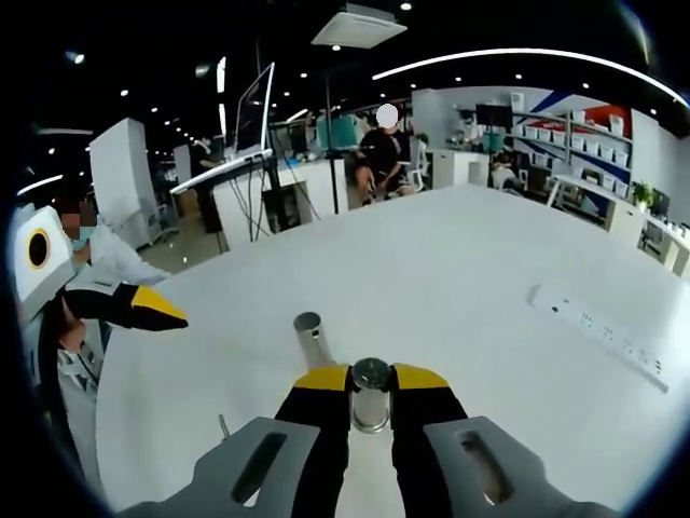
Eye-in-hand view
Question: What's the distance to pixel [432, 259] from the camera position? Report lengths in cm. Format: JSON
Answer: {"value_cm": 33.3}

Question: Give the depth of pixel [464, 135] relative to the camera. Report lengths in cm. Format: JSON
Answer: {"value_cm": 369.6}

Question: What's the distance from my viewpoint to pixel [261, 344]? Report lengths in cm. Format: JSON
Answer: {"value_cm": 21.1}

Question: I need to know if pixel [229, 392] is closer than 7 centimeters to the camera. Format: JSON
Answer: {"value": false}

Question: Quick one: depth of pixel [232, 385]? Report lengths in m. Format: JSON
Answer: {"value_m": 0.164}

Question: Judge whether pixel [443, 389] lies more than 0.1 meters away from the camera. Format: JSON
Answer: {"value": false}

